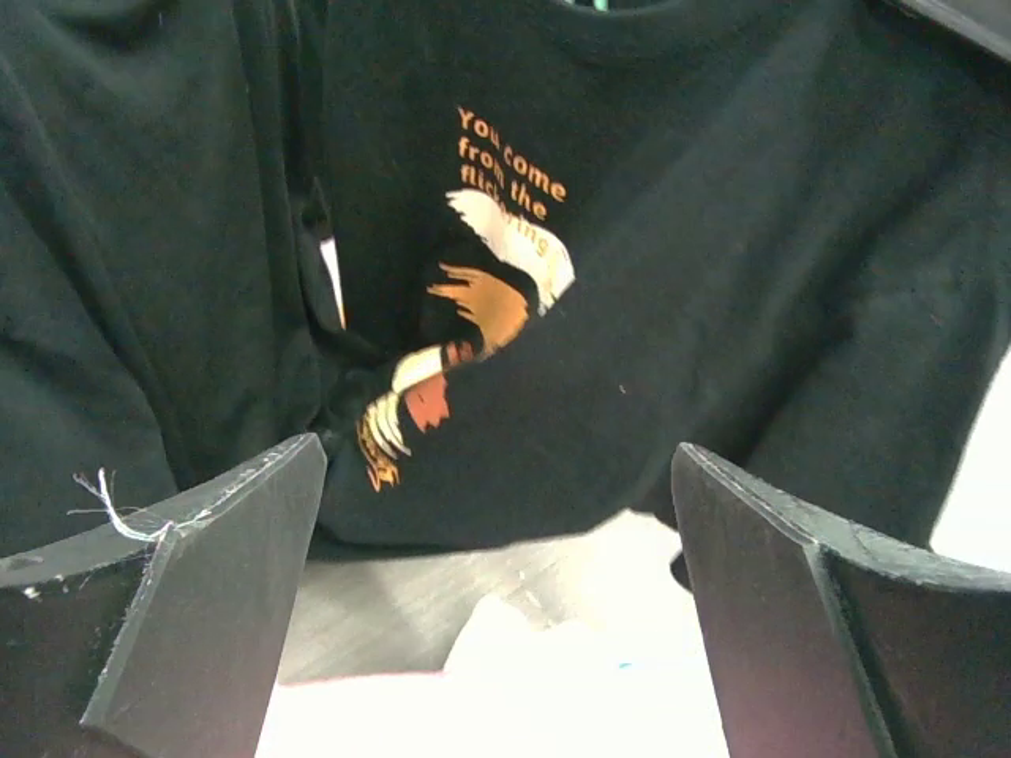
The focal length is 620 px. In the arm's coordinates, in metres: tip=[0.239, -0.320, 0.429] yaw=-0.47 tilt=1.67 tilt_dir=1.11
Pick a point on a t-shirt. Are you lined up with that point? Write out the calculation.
T-shirt: at (637, 229)
Spot straight below the gripper: (442, 738)
Gap right in the image ≈ 0.064 m
Gap up in the image ≈ 0.154 m
Image right, in the arm's axes = (cos(yaw), sin(yaw)) = (cos(-0.47), sin(-0.47)) = (0.892, -0.453)
Image up, in the arm's axes = (-sin(yaw), cos(yaw)) = (0.453, 0.892)
Move = gap right × image right + gap up × image up = 0.064 × (0.892, -0.453) + 0.154 × (0.453, 0.892) = (0.127, 0.108) m
Target = tip + move = (0.239, -0.320) + (0.127, 0.108) = (0.366, -0.212) m
Distance to move = √(0.127² + 0.108²) = 0.167 m
Lined up (within 0.02 m)? 0.167 ≥ 0.02, so no
